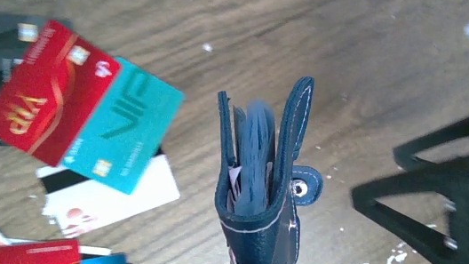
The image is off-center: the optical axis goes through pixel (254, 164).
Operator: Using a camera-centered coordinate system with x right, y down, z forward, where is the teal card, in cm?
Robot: -9.8, -1.5, 24.9
